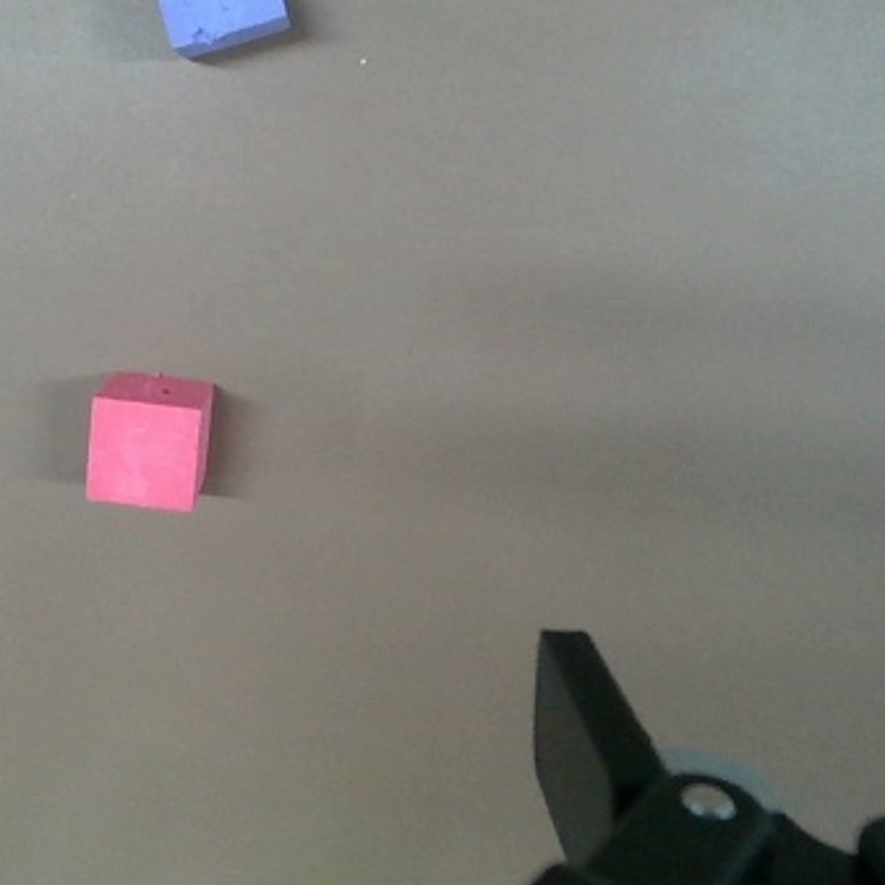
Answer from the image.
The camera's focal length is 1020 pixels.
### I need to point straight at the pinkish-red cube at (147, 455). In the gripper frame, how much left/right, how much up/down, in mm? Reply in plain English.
Shift 75 mm left and 54 mm down.

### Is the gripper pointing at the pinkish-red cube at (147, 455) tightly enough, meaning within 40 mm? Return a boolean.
False

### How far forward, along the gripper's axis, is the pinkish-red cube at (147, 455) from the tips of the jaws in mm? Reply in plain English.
The pinkish-red cube at (147, 455): 383 mm.

